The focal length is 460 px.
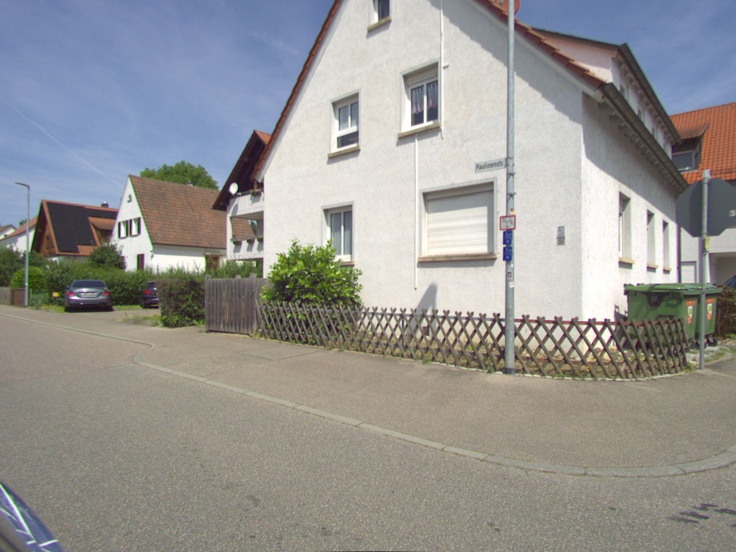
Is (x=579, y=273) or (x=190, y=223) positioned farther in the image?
(x=190, y=223)

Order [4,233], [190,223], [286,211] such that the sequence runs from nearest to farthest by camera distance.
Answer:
[286,211], [190,223], [4,233]

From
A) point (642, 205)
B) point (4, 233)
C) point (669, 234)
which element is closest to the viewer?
point (642, 205)

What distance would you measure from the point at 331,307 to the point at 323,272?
0.81 metres

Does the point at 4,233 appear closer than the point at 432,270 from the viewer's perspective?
No

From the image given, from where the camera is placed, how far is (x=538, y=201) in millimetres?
8172

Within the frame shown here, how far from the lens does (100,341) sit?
1179 cm

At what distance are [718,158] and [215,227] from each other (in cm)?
3390

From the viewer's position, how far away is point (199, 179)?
57425mm

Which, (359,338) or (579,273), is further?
(359,338)

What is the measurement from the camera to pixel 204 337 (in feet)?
37.0

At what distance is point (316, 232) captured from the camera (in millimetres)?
12113

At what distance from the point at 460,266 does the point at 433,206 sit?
1511 mm

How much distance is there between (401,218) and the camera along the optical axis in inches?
402

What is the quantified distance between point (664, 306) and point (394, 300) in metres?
5.24

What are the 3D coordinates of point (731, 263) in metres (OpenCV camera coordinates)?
(20.67, -0.66, 25.74)

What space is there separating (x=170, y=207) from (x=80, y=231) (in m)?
18.5

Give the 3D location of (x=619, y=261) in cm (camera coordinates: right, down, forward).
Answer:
(519, -29, 938)

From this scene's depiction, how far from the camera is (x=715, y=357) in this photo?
27.4 feet

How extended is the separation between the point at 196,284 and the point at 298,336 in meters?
5.33

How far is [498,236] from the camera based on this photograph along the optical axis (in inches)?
341

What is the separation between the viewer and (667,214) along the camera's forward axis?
13886mm

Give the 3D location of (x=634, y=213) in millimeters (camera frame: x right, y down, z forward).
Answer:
(6120, -1402, 10447)
